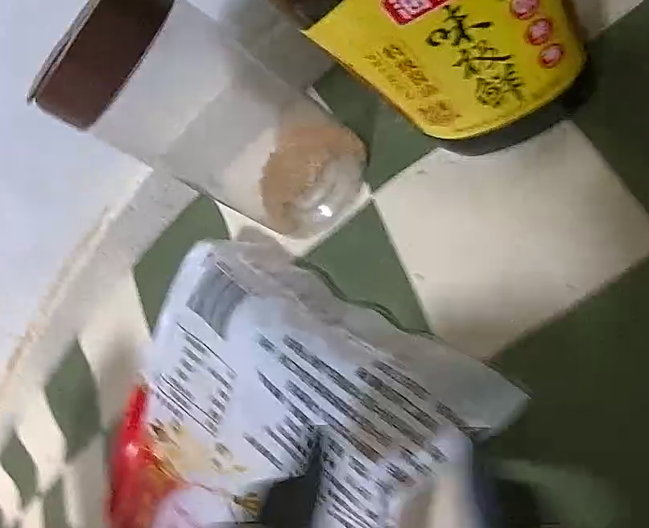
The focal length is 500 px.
Where along the depth axis is the spot at (611, 193), counting from the camera? Use millimetres.
Answer: Roughly 120 mm
The spot at (402, 139) — depth? Use millimetres.
Answer: Roughly 177 mm
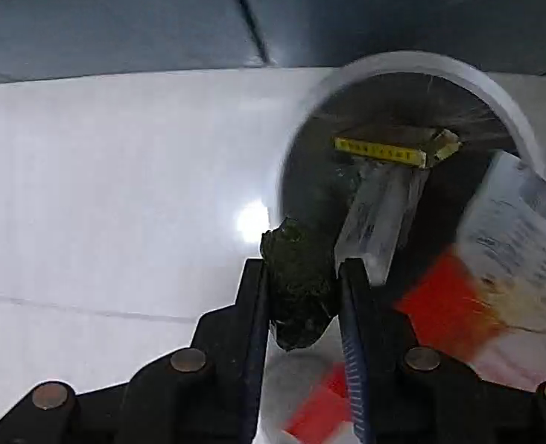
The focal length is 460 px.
Where along the depth axis is the spot at (126, 173), counting from the camera? Use millimetres.
Answer: Roughly 627 mm
The spot at (363, 74) — depth? Use millimetres.
Answer: Roughly 359 mm
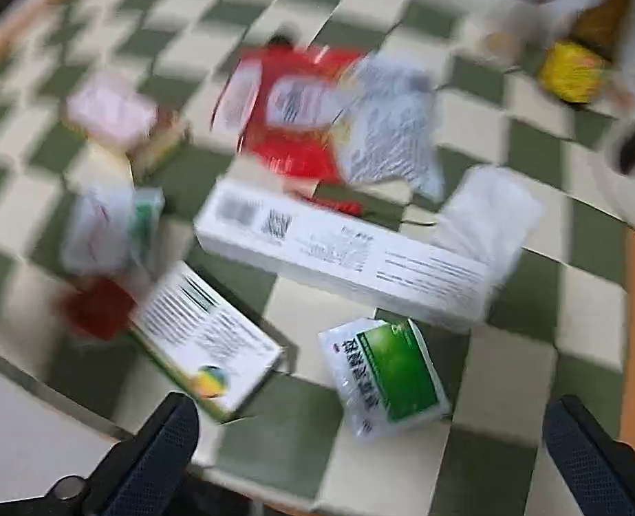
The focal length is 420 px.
Where along the depth axis is the spot at (464, 512), counting from the camera? Use millimetres.
Answer: Roughly 247 mm
The spot at (148, 123) — depth? Use millimetres.
Answer: Roughly 359 mm
